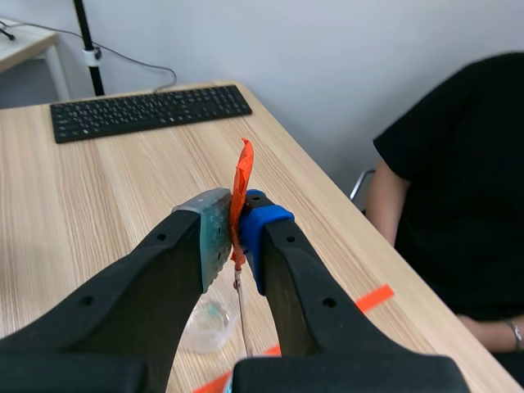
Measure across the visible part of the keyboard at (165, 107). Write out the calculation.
Actual span ≈ 41.8 cm
Edge pixels: (52, 124), (242, 97)
Apparent span = √((242 - 52)² + (124 - 97)²) = 192 px
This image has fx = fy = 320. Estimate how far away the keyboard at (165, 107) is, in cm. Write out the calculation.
Depth = focal length × actual span / apparent span = 320 × 41.8 / 192 = 69.7 cm
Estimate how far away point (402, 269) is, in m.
0.541
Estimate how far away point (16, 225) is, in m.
0.481
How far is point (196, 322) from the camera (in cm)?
42.6
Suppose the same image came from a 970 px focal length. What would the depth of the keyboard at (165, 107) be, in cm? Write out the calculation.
Depth = focal length × actual span / apparent span = 970 × 41.8 / 192 = 211.2 cm
